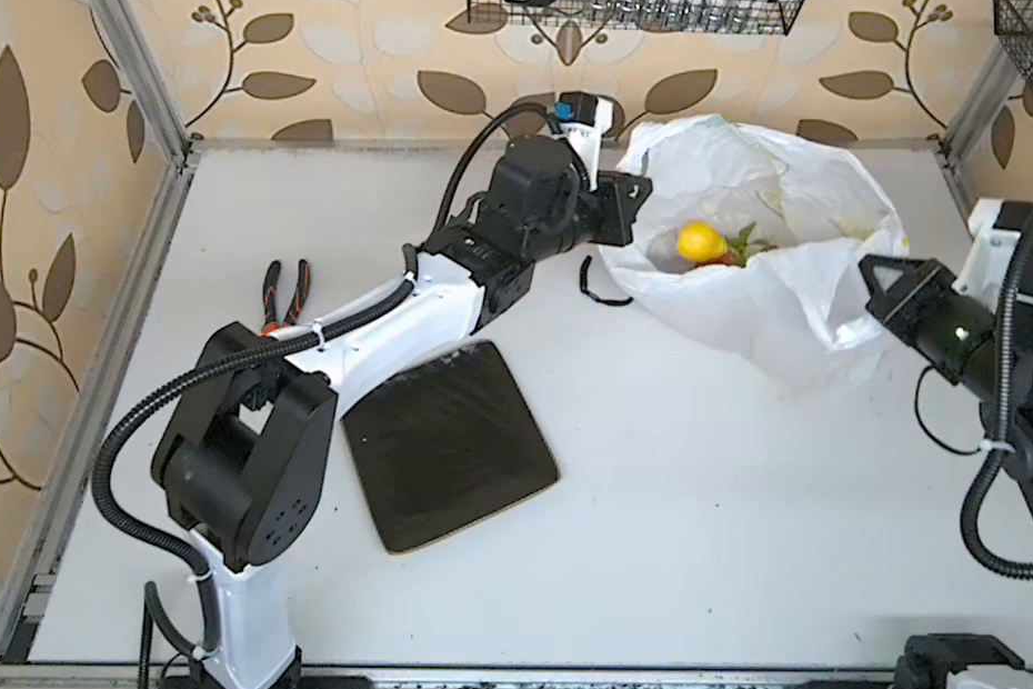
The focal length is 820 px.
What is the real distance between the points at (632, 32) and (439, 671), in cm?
81.2
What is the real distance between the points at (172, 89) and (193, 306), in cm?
34.7
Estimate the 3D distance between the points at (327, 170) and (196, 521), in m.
0.771
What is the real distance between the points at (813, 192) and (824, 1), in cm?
32.1
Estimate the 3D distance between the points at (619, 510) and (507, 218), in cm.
38.9
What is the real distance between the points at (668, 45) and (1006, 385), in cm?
70.8
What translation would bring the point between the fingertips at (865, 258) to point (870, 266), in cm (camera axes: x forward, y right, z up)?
-1.6, -0.3, -0.6
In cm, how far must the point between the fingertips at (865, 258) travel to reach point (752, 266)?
12.4
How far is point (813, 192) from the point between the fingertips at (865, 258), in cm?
16.5
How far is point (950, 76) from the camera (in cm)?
116.7
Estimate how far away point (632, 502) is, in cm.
89.1
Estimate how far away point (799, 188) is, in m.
0.898
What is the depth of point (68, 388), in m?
1.009
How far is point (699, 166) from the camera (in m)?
0.908
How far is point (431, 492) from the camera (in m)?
0.885
